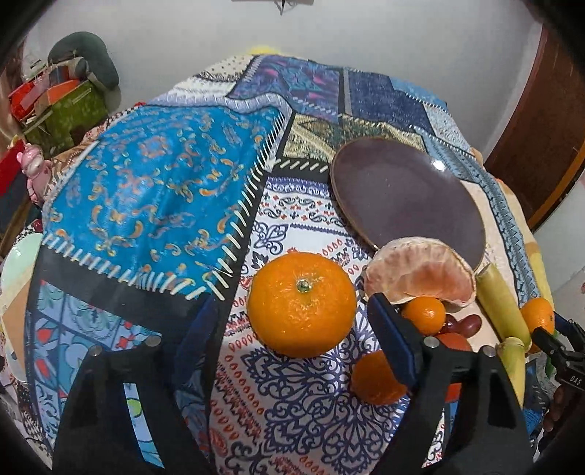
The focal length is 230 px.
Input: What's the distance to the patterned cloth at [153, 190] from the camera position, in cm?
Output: Approximately 16.2cm
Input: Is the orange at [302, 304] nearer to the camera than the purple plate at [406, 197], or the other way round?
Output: The orange
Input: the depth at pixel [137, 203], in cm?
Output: Approximately 15.5cm
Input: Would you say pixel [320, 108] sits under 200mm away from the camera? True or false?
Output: False
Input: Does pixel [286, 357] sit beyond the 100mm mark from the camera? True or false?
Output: True
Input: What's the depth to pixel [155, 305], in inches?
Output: Approximately 4.7in
